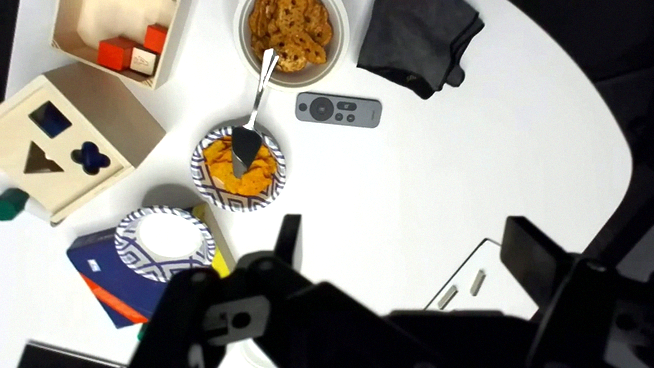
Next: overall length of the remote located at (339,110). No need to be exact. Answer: 140 mm
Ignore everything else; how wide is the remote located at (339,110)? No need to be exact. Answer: 46 mm
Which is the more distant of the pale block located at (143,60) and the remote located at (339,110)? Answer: The remote
